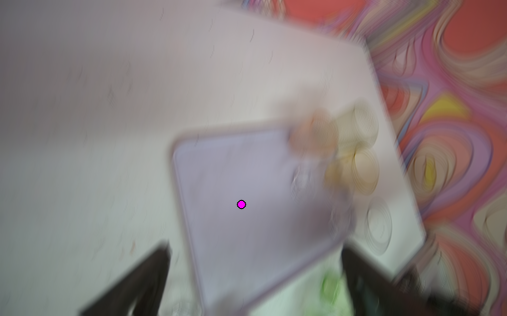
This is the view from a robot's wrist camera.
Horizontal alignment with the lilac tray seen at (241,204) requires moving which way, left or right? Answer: The lilac tray seen at (241,204) lies to the gripper's left.
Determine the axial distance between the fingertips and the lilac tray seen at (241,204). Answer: Looking down the gripper's axis, the fingertips are behind the lilac tray seen at (241,204) by 18.2 cm.
